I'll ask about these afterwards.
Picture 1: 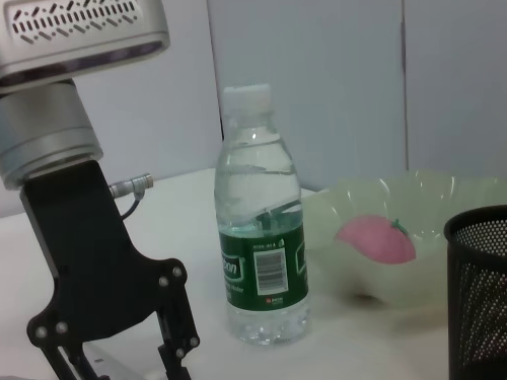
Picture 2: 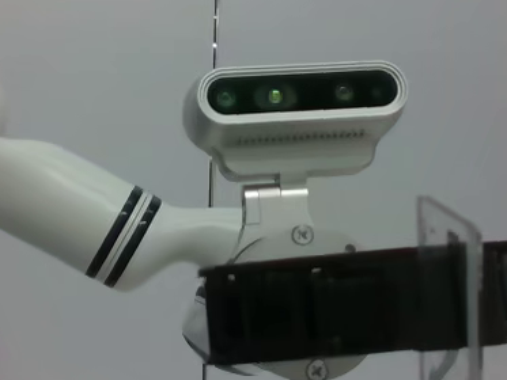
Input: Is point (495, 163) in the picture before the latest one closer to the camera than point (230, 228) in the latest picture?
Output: no
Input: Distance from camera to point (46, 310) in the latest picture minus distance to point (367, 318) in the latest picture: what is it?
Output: 44.8 cm
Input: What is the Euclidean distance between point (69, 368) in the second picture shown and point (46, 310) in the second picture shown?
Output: 6.1 cm
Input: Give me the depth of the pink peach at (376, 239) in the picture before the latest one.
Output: 45.9 cm
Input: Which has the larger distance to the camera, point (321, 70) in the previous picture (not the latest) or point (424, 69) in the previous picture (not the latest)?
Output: point (321, 70) in the previous picture (not the latest)
